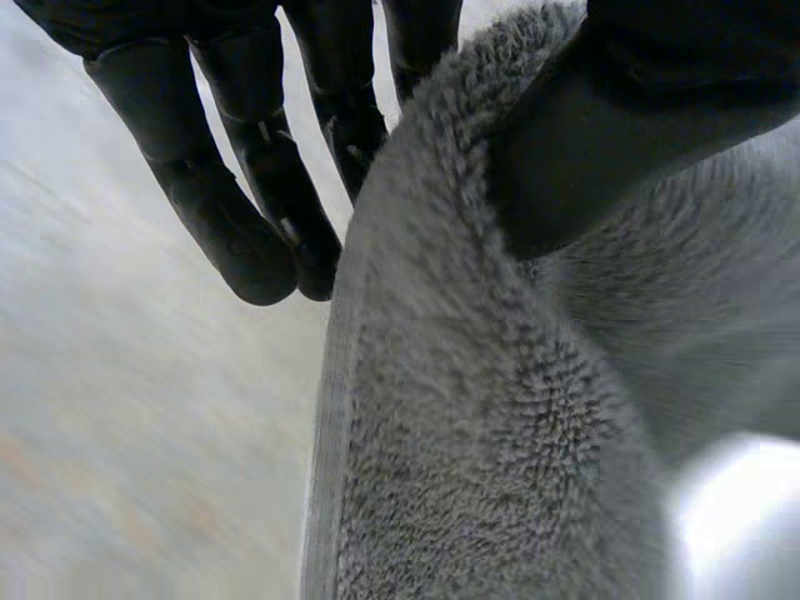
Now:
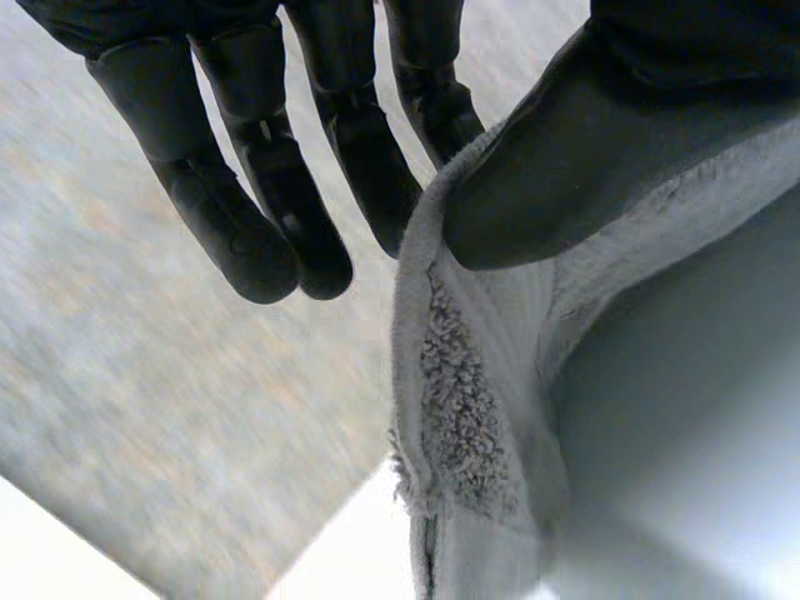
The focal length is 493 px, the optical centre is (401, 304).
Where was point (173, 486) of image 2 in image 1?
out of view
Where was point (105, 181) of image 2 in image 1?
[136, 476]
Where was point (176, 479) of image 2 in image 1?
out of view
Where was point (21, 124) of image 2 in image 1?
[65, 419]
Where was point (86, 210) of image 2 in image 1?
[111, 508]
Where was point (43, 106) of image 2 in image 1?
[89, 401]
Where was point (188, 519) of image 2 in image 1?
out of view
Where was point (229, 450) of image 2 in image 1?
out of view
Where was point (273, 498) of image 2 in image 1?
out of view
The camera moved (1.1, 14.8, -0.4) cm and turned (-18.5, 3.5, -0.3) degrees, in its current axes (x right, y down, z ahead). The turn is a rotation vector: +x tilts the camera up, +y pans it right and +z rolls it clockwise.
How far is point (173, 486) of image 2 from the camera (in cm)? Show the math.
Same point in image 1: out of view, so can't triangulate
Estimated depth ≈ 55.9 cm
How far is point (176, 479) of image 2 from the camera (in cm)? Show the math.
Same point in image 1: out of view, so can't triangulate
Estimated depth ≈ 56.0 cm
